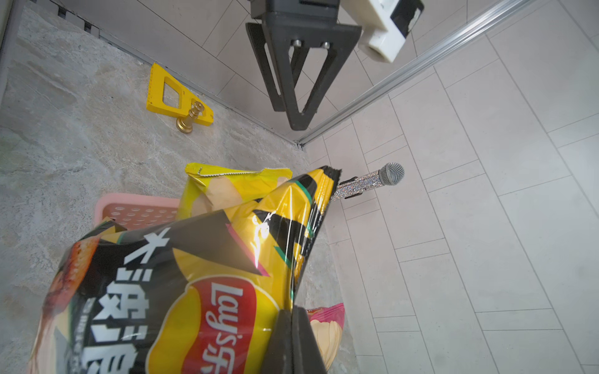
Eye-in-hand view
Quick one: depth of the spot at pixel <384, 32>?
Estimated at 0.180 metres.
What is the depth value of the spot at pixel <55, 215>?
It's roughly 0.251 metres from the lens.
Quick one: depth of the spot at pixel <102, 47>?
That's 0.368 metres.
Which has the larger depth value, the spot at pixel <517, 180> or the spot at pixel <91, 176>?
The farther one is the spot at pixel <517, 180>.
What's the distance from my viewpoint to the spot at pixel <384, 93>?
The camera is 0.685 metres from the spot at pixel <384, 93>.
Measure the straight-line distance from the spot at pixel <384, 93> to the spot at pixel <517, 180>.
The distance is about 0.410 metres.
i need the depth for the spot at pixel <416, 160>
The spot at pixel <416, 160> sits about 0.621 metres away.
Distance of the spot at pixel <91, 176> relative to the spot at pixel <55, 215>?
Estimated: 0.061 metres.
